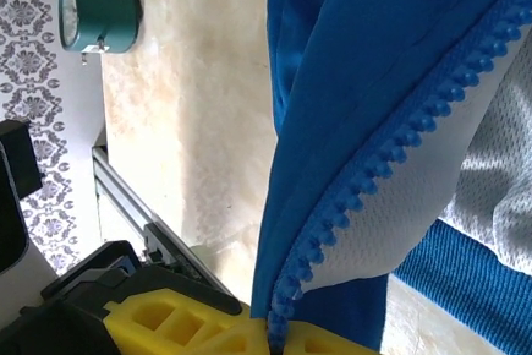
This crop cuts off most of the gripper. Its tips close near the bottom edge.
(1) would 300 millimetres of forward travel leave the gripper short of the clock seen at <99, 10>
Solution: Yes.
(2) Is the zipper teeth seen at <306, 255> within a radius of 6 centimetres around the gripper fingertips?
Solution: Yes.
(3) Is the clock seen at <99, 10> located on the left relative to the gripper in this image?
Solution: Yes.
